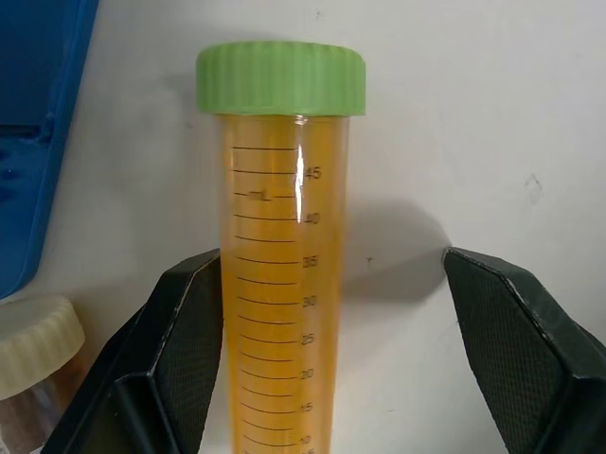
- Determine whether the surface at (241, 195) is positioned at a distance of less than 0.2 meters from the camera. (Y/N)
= Y.
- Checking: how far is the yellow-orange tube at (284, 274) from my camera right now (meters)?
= 0.079
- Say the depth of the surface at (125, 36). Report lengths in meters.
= 0.090
